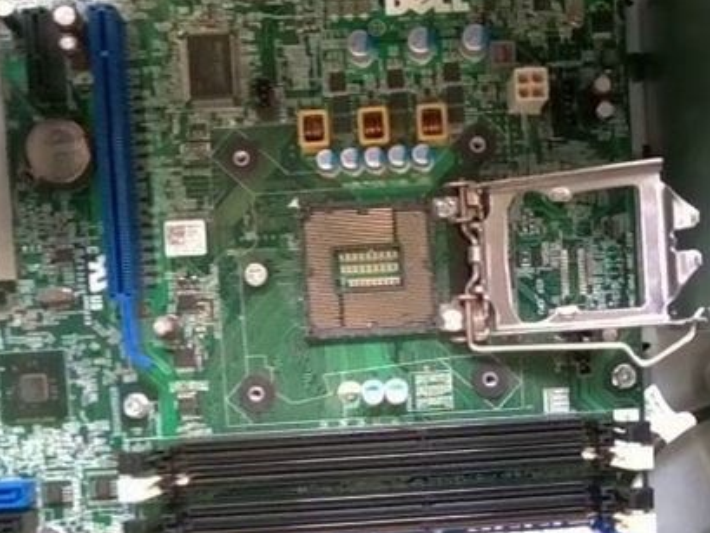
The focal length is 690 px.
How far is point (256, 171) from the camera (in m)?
0.22
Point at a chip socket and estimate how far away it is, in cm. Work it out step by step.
Pixel: (370, 276)
Opposite edges: (306, 273), (431, 265)
Apparent span = sqrt((431 - 306)^2 + (273 - 265)^2) = 125 px
Actual span: about 4.0 cm
Distance = focal length * actual span / apparent span = 690 * 4.0 / 125 = 22.1 cm
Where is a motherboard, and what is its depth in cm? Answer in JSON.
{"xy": [177, 172], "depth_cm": 21.9}
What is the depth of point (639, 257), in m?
0.20
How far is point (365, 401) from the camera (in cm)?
22.1
